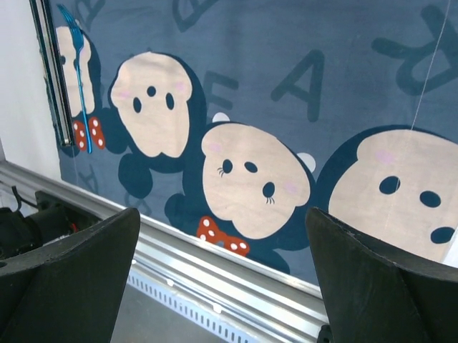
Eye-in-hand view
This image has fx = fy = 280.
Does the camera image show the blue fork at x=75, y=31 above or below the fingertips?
Above.
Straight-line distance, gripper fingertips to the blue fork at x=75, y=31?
About 392 mm.
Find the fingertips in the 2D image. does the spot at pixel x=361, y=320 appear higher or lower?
Lower.
